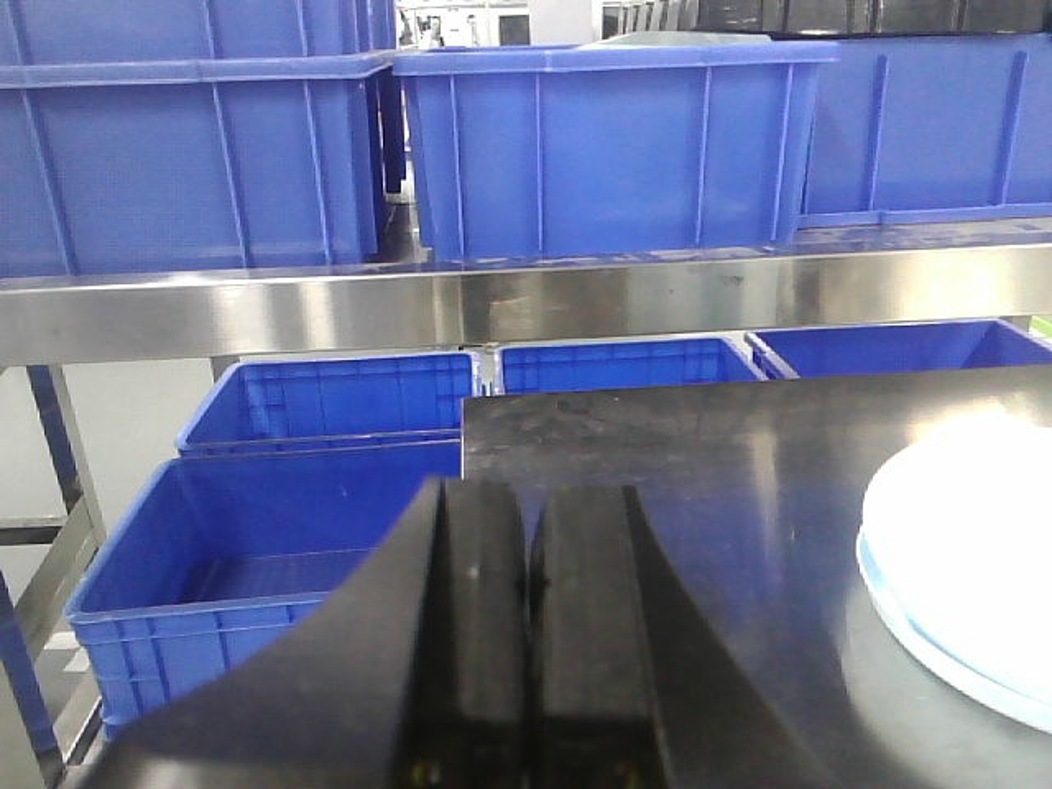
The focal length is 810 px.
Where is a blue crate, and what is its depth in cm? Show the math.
Pixel: (553, 148)
Edges: (412, 155), (807, 142)
Size in pixels = sqrt((807 - 412)^2 + (155 - 142)^2) = 395 px
Physical size ≈ 32.1 cm
Distance from the camera = focal length * physical size / size in pixels = 810 * 32.1 / 395 = 65.8 cm
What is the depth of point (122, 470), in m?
1.618
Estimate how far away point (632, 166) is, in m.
0.661
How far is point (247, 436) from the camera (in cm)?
136.5
